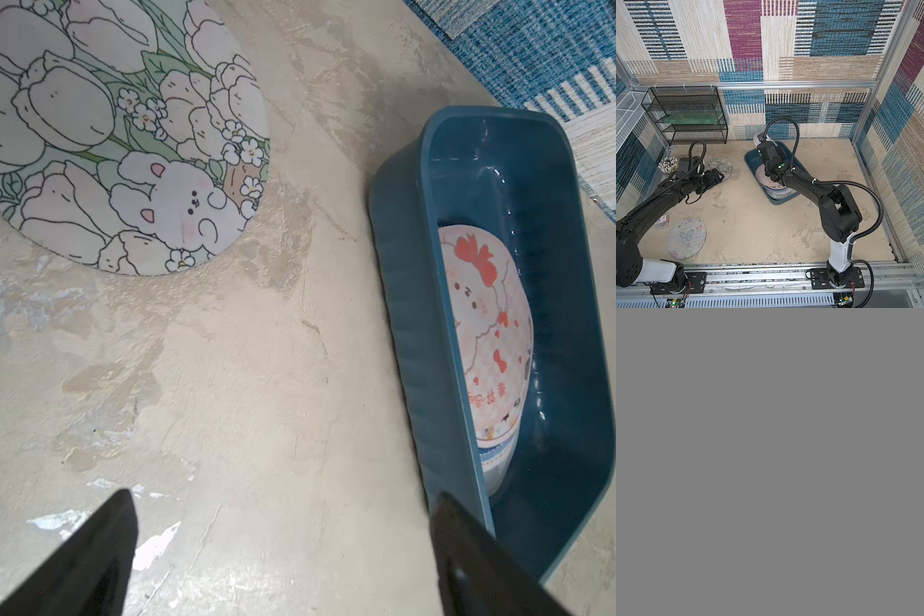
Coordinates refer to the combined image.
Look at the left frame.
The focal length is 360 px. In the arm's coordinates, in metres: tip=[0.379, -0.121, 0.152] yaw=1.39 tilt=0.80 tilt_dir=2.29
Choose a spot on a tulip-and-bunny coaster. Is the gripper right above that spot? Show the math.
Tulip-and-bunny coaster: pixel (98, 125)
Where the gripper would land: (171, 429)
Error right in the image ≈ -0.047 m
Error up in the image ≈ 0.153 m
Image right, in the arm's axes = (cos(yaw), sin(yaw)) = (cos(1.39), sin(1.39)) = (0.180, 0.984)
Image up, in the arm's axes = (-sin(yaw), cos(yaw)) = (-0.984, 0.180)
Move = error right · image right + error up · image up = -0.047 · (0.180, 0.984) + 0.153 · (-0.984, 0.180) = (-0.159, -0.019) m
Target = tip + move = (0.379, -0.121) + (-0.159, -0.019) = (0.220, -0.140) m
Distance to move = √((-0.159)² + (-0.019)²) = 0.160 m
Lined up (within 0.02 m)? 0.160 ≥ 0.02, so no
